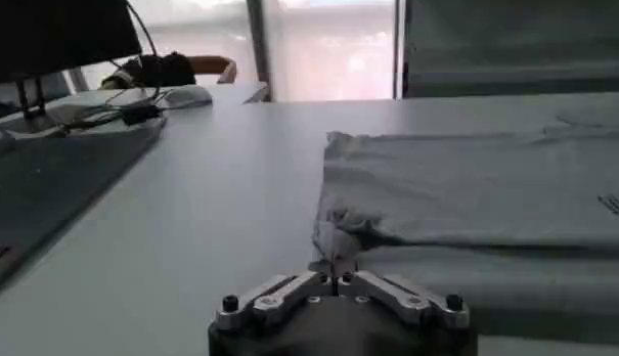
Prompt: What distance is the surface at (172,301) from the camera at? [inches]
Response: 9.4 inches

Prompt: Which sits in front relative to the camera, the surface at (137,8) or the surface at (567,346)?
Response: The surface at (567,346)

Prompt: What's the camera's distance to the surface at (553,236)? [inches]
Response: 9.3 inches

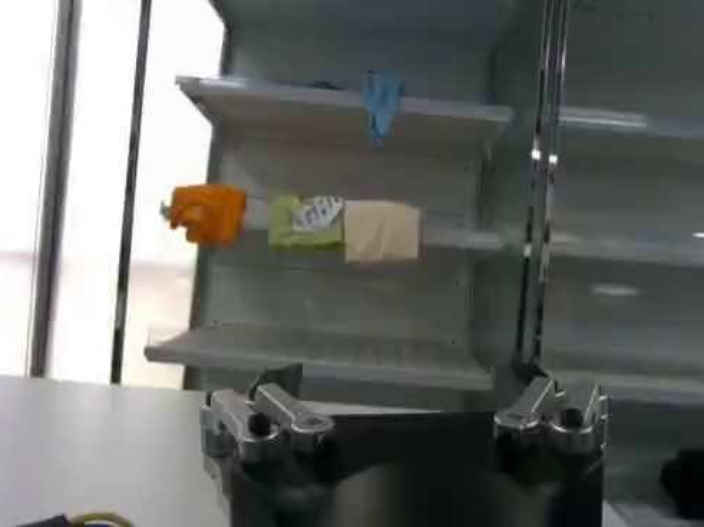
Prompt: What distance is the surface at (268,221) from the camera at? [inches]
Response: 48.7 inches

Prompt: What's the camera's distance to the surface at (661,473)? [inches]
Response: 51.7 inches

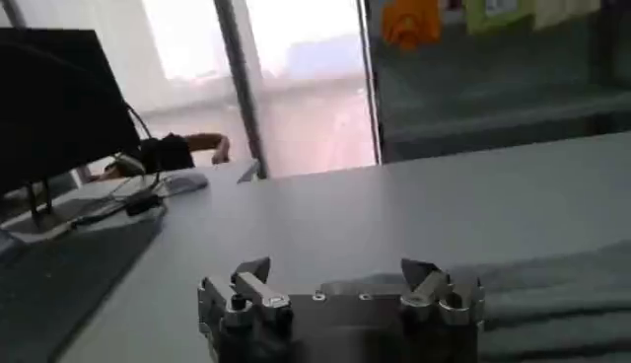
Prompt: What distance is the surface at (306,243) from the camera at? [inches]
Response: 17.4 inches

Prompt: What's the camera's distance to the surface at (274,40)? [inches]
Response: 65.7 inches

